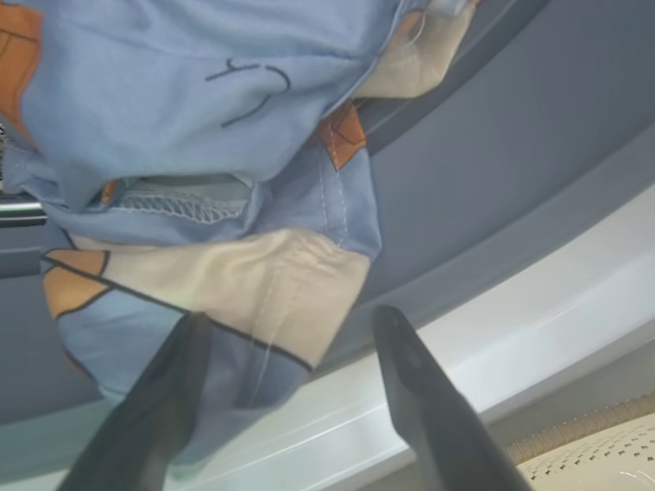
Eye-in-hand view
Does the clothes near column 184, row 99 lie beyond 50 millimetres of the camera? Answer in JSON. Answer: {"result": true}
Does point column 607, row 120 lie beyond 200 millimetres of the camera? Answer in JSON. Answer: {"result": false}
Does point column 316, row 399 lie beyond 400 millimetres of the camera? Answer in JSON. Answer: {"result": false}
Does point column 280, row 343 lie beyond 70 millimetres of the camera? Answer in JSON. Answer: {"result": true}
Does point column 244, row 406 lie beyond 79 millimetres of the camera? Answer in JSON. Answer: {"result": true}
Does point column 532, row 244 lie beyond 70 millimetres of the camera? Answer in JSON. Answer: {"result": true}
